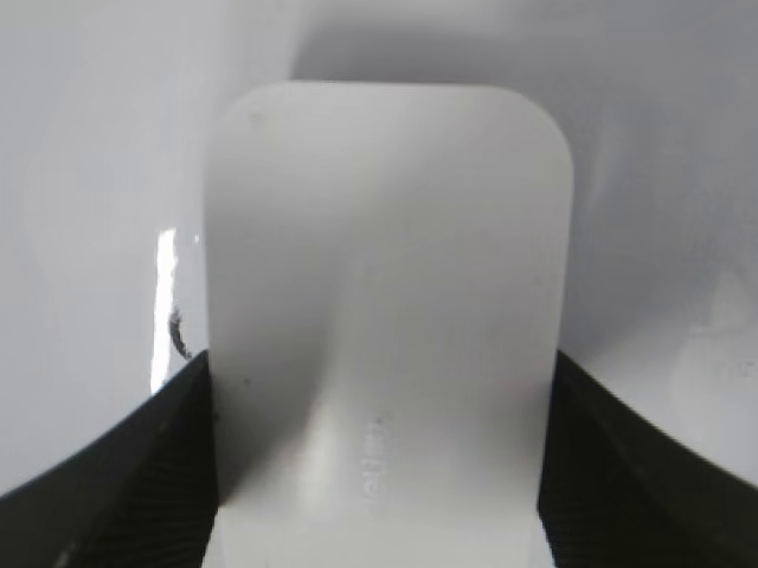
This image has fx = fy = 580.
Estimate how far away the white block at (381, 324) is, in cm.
10.0
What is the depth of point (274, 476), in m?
0.11
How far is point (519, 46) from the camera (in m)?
0.13
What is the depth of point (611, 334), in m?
0.14
